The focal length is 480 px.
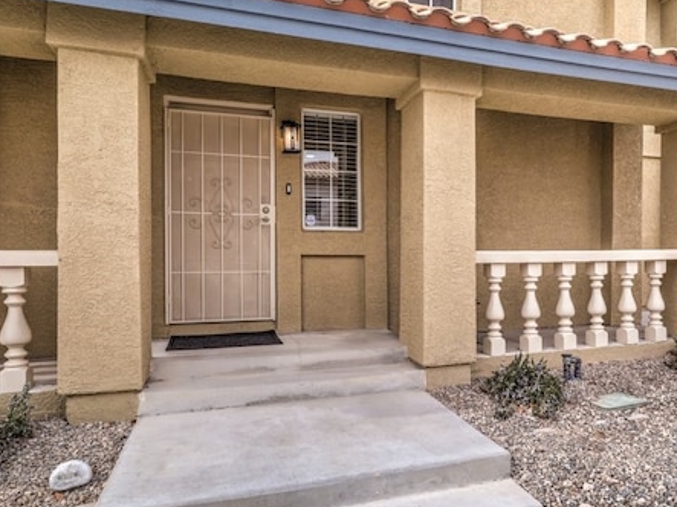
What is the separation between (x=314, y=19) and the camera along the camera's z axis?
12.7 ft

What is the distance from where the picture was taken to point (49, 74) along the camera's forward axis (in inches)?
208

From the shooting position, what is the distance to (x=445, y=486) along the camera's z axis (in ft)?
9.92

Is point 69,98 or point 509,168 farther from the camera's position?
point 509,168

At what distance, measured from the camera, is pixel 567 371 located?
190 inches

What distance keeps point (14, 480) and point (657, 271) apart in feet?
21.0

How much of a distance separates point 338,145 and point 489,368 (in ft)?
10.8

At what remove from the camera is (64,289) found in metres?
3.96

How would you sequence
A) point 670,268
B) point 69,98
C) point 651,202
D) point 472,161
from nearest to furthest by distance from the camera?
point 69,98 < point 472,161 < point 670,268 < point 651,202

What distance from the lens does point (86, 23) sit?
392 centimetres

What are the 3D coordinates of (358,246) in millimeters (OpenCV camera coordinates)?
(269, -85, 6117)

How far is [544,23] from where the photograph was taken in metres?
6.56

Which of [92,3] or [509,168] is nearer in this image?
[92,3]

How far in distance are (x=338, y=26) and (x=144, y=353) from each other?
3.14 metres

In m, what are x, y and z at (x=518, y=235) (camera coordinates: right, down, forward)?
(2.56, -0.25, 6.62)

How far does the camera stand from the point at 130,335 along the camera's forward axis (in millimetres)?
4033

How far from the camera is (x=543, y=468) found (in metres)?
3.15

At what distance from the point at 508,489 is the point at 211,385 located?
8.45ft

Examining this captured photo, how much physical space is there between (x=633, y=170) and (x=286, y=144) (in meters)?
4.85

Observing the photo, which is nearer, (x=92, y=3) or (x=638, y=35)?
(x=92, y=3)

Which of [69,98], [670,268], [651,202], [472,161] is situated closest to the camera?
[69,98]

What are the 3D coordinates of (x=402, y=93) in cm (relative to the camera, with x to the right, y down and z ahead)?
(67, -164, 493)

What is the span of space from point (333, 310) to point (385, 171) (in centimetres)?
190
